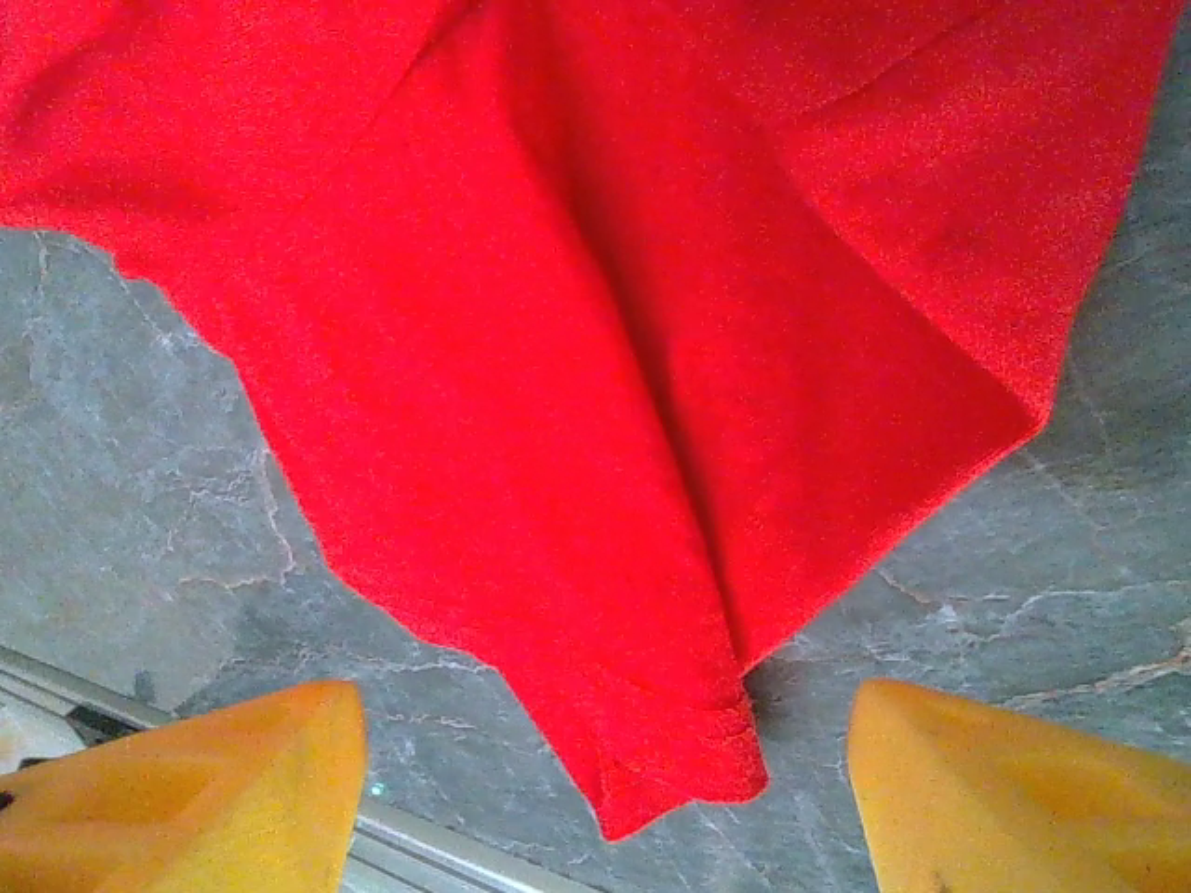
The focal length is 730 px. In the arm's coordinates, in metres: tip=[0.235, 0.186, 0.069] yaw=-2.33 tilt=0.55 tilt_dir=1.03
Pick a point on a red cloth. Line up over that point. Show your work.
Red cloth: pixel (622, 311)
Going straight down, the gripper lands at: (749, 509)
Gap right in the image: about -0.026 m
Gap up in the image: about 0.033 m
Image right, in the arm's axes = (cos(yaw), sin(yaw)) = (cos(-2.33), sin(-2.33)) = (-0.688, -0.725)
Image up, in the arm's axes = (-sin(yaw), cos(yaw)) = (0.725, -0.688)
Move = gap right * image right + gap up * image up = -0.026 * (-0.688, -0.725) + 0.033 * (0.725, -0.688) = (0.042, -0.004) m
Goal = tip + move = (0.235, 0.186) + (0.042, -0.004) = (0.277, 0.182) m
Distance to move = sqrt(0.042^2 + (-0.004)^2) = 0.042 m
Already lined up (within 0.02 m)? 0.042 >= 0.02, so no
